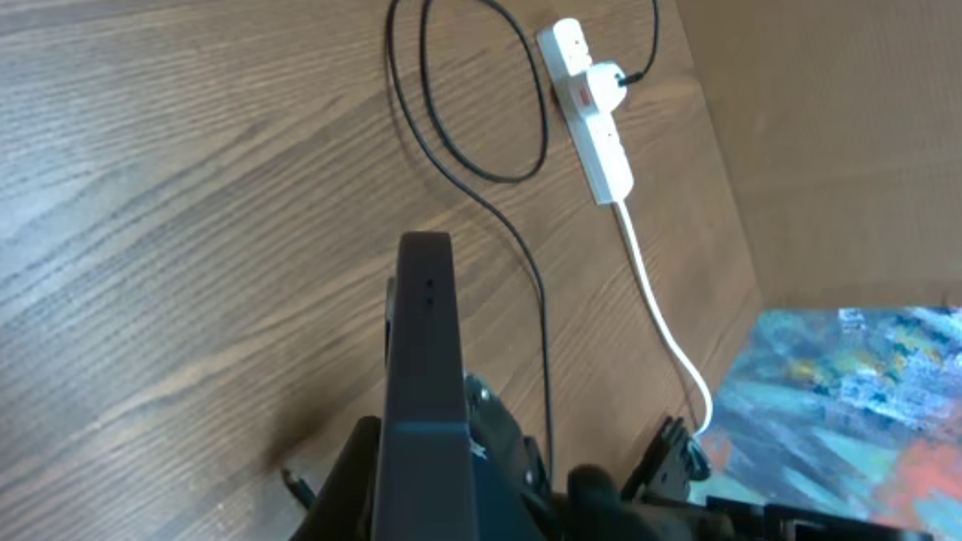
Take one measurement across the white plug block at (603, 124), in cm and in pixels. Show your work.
Actual span ≈ 20.4 cm
Edges: (566, 20), (628, 192)
Apparent span = sqrt((628 - 566)^2 + (192 - 20)^2) = 183 px
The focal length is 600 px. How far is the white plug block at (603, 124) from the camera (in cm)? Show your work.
Depth = focal length * actual span / apparent span = 600 * 20.4 / 183 = 66.9 cm
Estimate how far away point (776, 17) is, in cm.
83.9
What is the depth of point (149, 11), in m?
0.36
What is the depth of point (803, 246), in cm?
93.4
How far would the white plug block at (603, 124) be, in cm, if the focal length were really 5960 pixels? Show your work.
Depth = focal length * actual span / apparent span = 5960 * 20.4 / 183 = 664.4 cm
